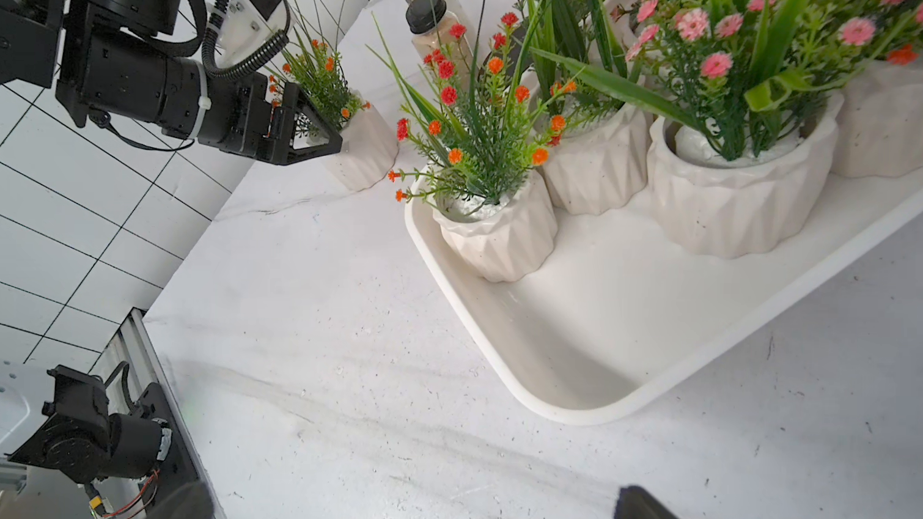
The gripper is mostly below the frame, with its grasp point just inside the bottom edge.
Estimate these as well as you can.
The move that takes the tool tip to the potted gypsophila seen at 889,114, in its own frame, is 25.2 centimeters right, 6.1 centimeters up and 17.0 centimeters forward.
